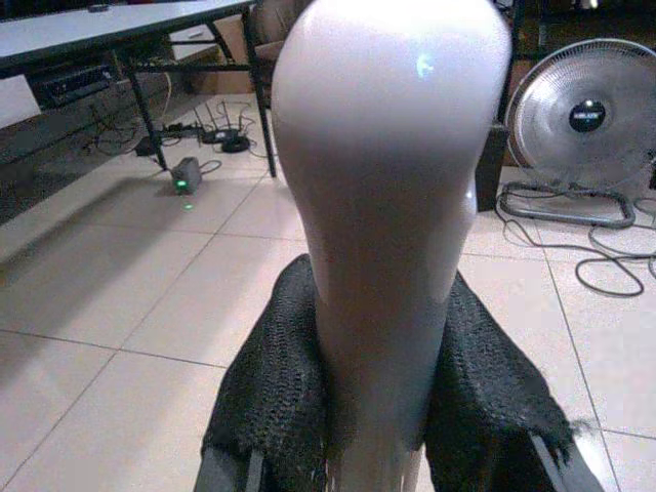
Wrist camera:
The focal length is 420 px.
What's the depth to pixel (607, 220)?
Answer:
123.0 centimetres
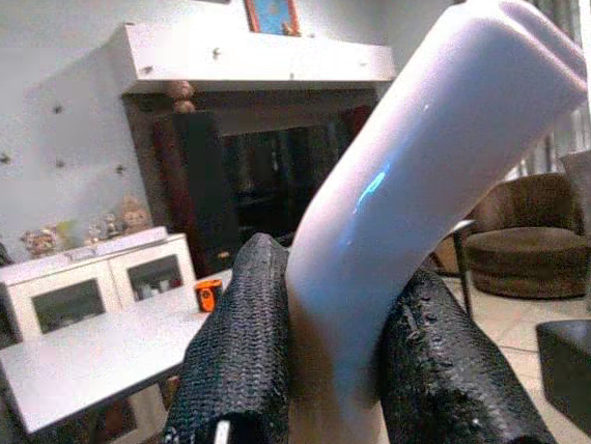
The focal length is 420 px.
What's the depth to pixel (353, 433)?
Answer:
8.0 centimetres
